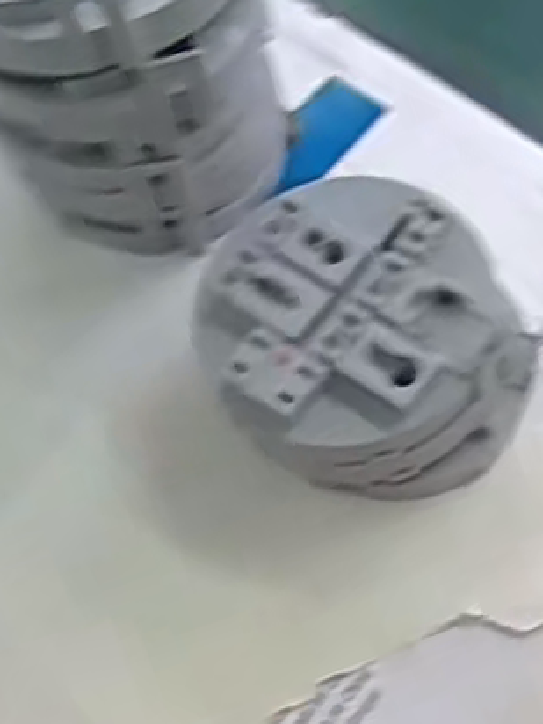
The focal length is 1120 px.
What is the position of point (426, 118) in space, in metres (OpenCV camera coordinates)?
(0.066, -0.102, 0.483)

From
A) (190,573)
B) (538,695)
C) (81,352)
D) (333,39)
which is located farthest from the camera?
(333,39)

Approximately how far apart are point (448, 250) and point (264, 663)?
0.15 m

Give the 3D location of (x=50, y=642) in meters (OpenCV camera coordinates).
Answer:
(-0.075, 0.095, 0.379)

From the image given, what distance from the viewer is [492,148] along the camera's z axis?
474mm

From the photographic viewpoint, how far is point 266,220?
0.40 m

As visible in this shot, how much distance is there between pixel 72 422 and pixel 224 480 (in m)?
0.06

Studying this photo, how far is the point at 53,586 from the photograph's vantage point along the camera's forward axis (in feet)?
1.28

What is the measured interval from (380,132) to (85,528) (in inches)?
8.17

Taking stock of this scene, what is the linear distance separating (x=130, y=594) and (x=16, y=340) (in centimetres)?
11.3

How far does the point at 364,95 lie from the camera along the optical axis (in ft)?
1.61

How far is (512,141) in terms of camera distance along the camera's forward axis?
474mm

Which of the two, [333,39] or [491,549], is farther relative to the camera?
[333,39]

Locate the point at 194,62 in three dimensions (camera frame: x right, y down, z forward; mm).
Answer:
(-24, -94, 371)

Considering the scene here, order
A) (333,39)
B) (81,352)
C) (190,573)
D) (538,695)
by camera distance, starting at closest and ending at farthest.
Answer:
(538,695) → (190,573) → (81,352) → (333,39)

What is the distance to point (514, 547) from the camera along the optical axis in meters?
0.39

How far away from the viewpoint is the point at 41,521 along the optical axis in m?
0.40

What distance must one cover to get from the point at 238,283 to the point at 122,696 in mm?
145

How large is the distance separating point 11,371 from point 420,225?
0.543 ft

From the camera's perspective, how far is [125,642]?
1.250 ft

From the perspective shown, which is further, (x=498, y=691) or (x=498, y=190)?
(x=498, y=190)

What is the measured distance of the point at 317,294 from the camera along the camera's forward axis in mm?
384
